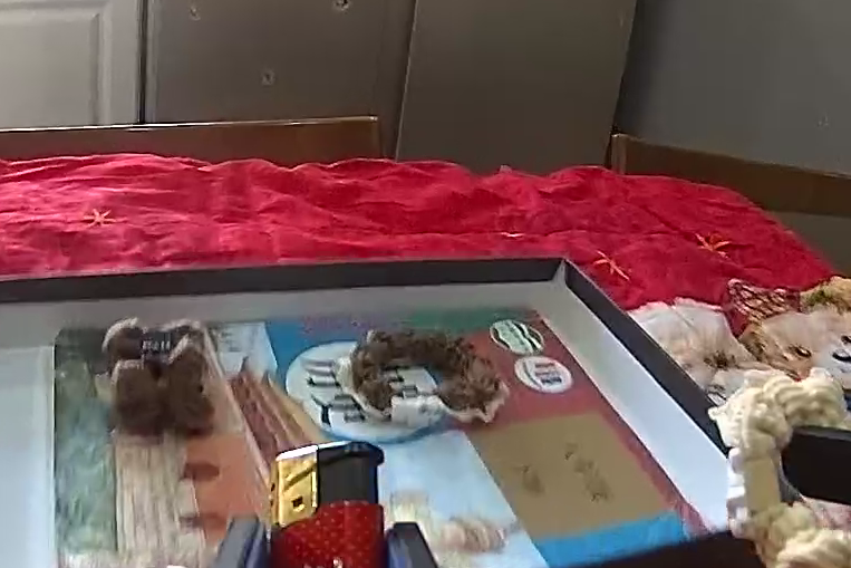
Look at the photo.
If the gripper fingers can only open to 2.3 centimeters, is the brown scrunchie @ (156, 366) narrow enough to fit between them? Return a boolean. False
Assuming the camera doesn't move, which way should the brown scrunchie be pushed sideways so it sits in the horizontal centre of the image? Right.
